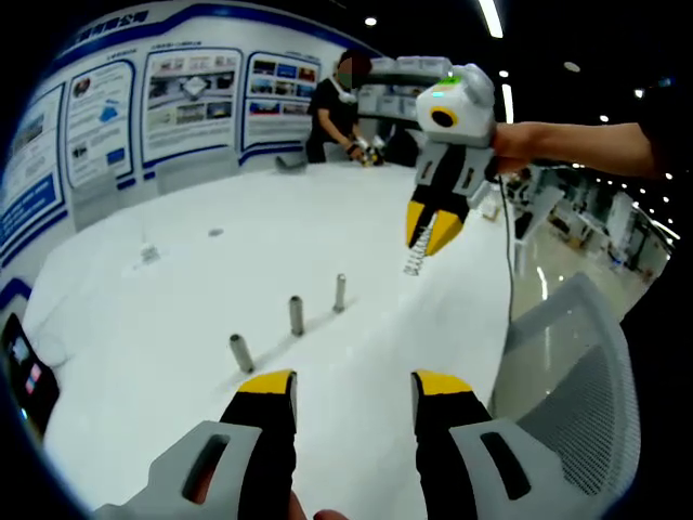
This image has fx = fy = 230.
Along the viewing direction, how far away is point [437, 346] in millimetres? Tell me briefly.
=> Maybe 276 mm.
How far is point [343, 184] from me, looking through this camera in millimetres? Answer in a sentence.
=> Point [343, 184] sits about 924 mm away.
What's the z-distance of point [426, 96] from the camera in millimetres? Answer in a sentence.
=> Point [426, 96] sits about 162 mm away.
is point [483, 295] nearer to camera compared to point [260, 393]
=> No.
